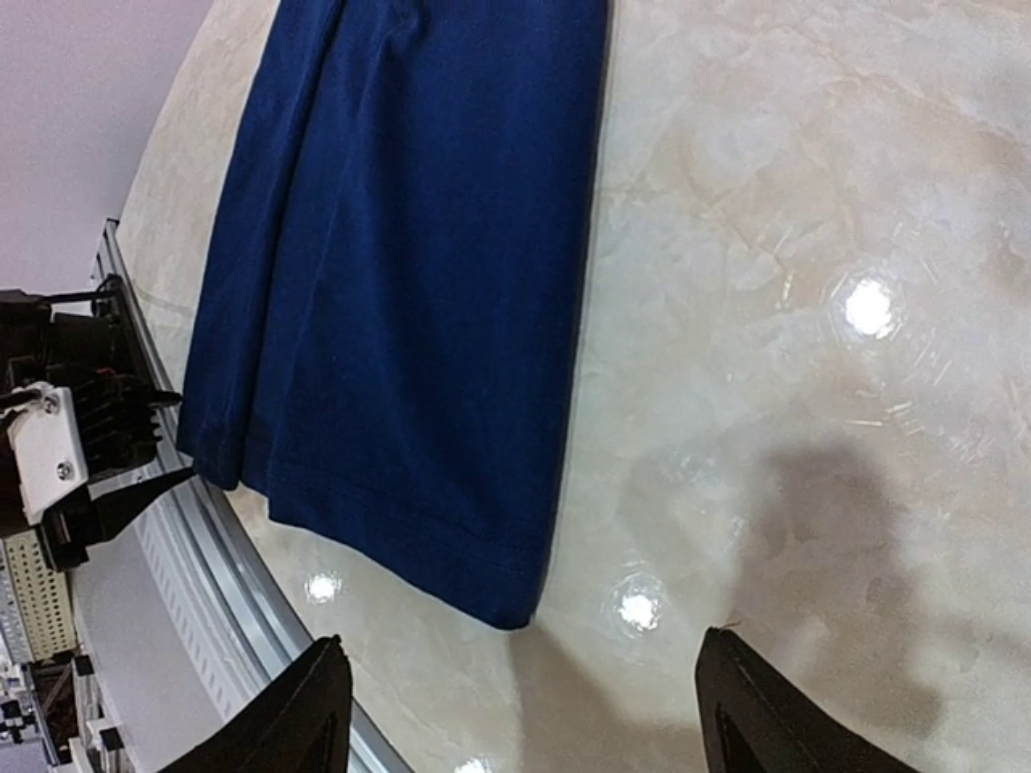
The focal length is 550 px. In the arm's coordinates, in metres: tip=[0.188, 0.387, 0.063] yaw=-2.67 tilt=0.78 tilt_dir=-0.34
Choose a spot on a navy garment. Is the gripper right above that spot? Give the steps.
Navy garment: pixel (384, 350)
Going straight down, the gripper lands at: (636, 597)
Offset right in the image ≈ -0.082 m
Offset up in the image ≈ 0.073 m
Image right, in the arm's axes = (cos(yaw), sin(yaw)) = (cos(-2.67), sin(-2.67)) = (-0.891, -0.454)
Image up, in the arm's axes = (-sin(yaw), cos(yaw)) = (0.454, -0.891)
Move = offset right * image right + offset up * image up = -0.082 * (-0.891, -0.454) + 0.073 * (0.454, -0.891) = (0.106, -0.028) m
New position = tip + move = (0.188, 0.387) + (0.106, -0.028) = (0.294, 0.359) m
Length of the move = sqrt(0.106^2 + (-0.028)^2) = 0.110 m
Lined up (within 0.02 m)? 0.110 >= 0.02, so no
